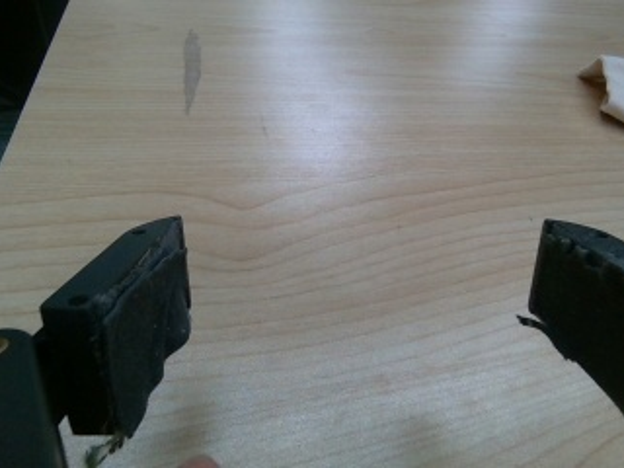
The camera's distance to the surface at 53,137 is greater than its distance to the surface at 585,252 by four inches.
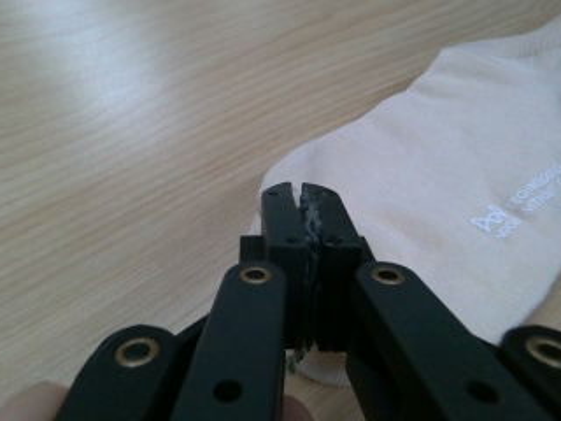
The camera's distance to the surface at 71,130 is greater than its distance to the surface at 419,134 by one inch.
